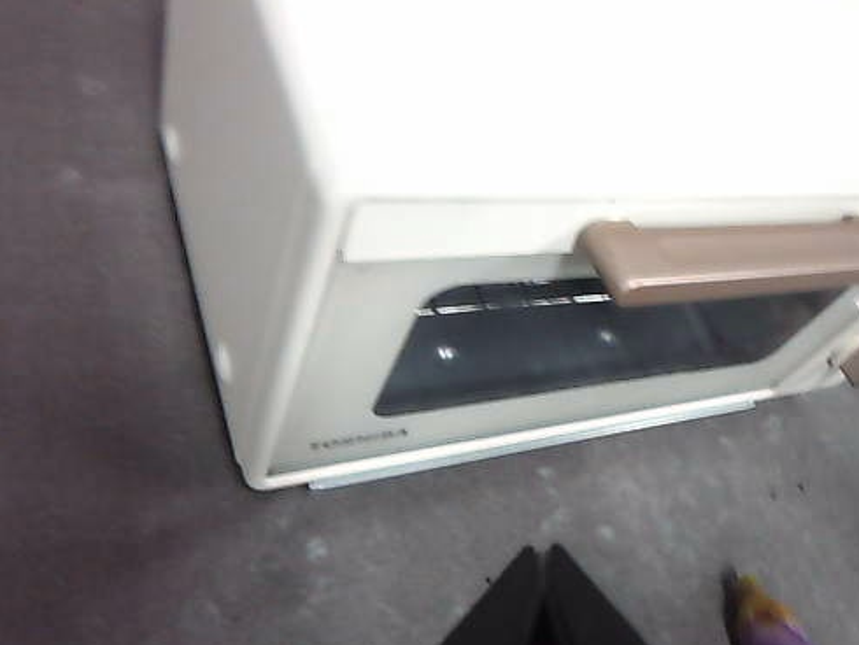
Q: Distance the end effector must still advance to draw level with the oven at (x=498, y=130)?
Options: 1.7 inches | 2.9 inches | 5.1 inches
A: 5.1 inches
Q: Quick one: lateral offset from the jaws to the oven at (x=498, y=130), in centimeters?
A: 1.4 centimeters to the left
